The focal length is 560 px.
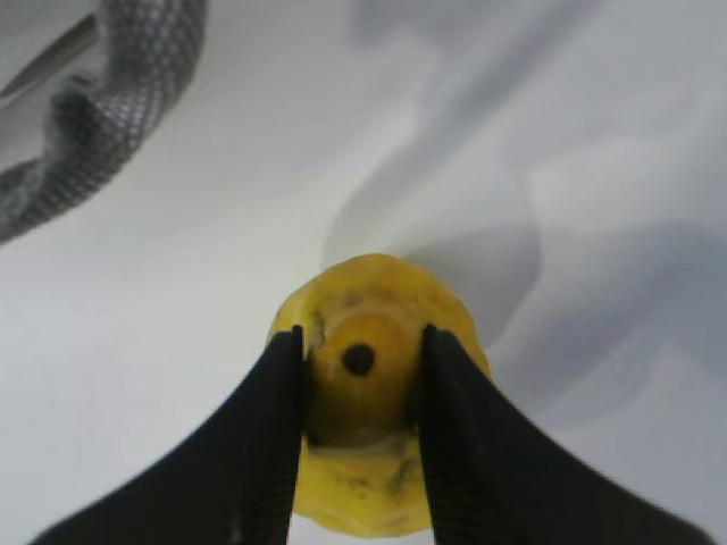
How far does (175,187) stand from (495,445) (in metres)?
0.154

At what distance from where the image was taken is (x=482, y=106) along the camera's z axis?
0.599ft

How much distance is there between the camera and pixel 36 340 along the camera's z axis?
207 millimetres

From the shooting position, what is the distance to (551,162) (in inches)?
7.22

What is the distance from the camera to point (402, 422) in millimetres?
108

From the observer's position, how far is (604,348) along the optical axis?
19.2 centimetres

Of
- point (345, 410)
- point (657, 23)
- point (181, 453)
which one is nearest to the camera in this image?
point (181, 453)

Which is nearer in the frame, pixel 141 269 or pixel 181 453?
pixel 181 453

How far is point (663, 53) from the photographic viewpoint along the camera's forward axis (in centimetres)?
17.6

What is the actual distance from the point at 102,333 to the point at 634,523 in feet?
0.630

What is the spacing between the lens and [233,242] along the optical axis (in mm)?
196

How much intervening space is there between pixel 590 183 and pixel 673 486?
112mm

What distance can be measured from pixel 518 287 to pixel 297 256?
0.077 meters

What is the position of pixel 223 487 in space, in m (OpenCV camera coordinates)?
(-0.017, 0.028, 0.066)

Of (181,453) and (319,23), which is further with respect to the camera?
(319,23)

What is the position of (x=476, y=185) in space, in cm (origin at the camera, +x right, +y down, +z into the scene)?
(3.7, -2.2, 18.6)

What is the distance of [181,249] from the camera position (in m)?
0.198

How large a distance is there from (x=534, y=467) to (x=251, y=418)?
0.040m

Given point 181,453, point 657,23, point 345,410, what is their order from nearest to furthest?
1. point 181,453
2. point 345,410
3. point 657,23

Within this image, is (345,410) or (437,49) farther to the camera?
(437,49)

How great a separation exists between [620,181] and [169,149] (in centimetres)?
15.1

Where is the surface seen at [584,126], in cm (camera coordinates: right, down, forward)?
(7.0, -4.0, 18.1)

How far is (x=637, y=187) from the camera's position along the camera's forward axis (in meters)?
0.183
